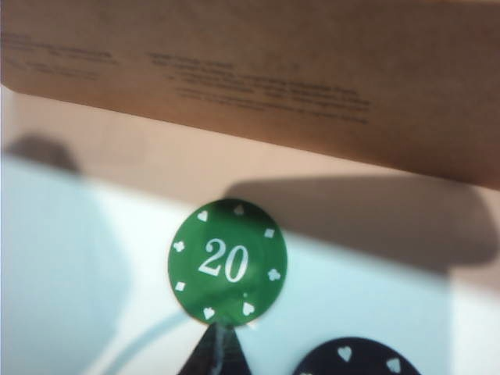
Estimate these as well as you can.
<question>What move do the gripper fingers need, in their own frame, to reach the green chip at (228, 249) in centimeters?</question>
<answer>Right: 0.0 centimetres, up: 0.7 centimetres and forward: 2.2 centimetres.</answer>
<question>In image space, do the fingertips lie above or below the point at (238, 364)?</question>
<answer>Above.</answer>
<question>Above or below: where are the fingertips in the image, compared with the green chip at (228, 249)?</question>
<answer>Below.</answer>
